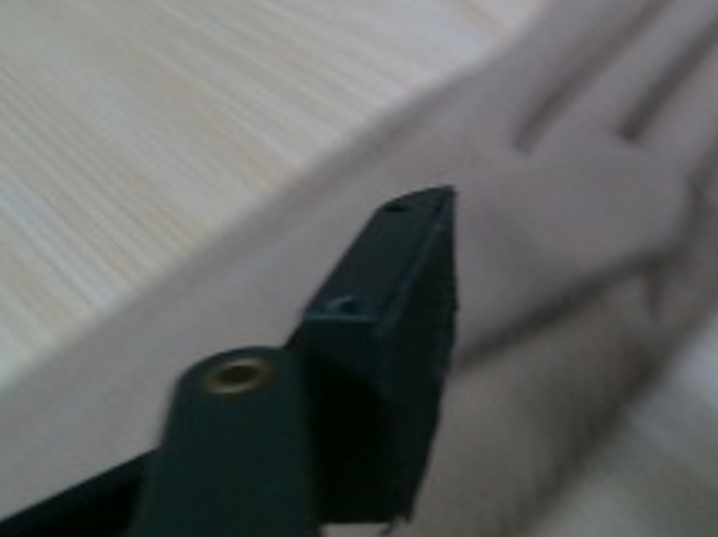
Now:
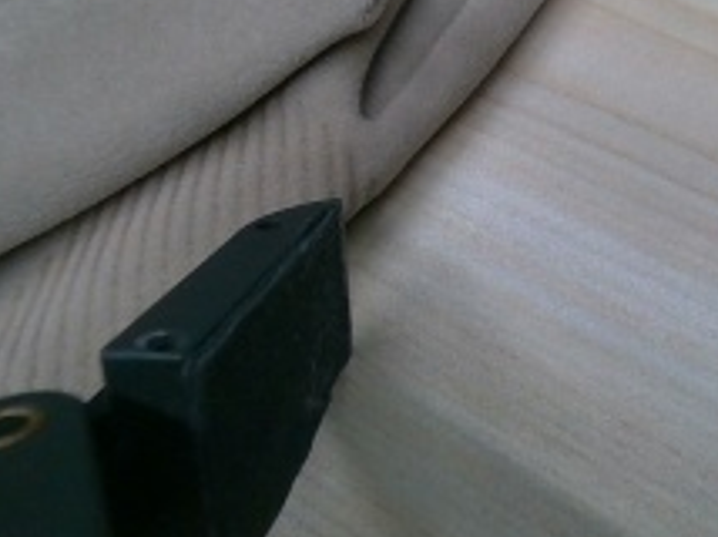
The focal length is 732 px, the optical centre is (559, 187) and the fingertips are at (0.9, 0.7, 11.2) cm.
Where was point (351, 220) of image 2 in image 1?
[633, 384]
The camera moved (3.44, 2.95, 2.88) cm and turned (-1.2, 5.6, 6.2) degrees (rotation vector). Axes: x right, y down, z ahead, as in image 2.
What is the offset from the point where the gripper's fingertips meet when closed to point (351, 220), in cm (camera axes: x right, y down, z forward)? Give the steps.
In image 1: (633, 384)
Lens distortion: small
Without the rotation = (633, 384) rotated by (1.2, -5.6, -6.2) degrees = (581, 361)
Disparity in x = 581 - 351 = 230 px
Pixels from centre = 581 - 559 = 22 px
Depth = (focal length * move right - pixels from centre * move ahead) / disparity = (732 * 3.44 - 22 * 2.88) / 230 = (2518.08 - 63.36) / 230 = 2454.72 / 230 = 10.7 cm
Right of the camera = (x - centre x) * depth / focal length = (351 - 559) * 10.7 / 732 = -3.0 cm
Down from the camera = (y - centre y) * depth / focal length = (220 - 187) * 10.7 / 732 = 0.5 cm
From the fingertips = (right, down, depth) - fingertips = (-3.0, 0.5, 10.7) - (0.9, 0.7, 11.2) = (-3.9, -0.2, -0.5) cm
Between the fingers? maybe
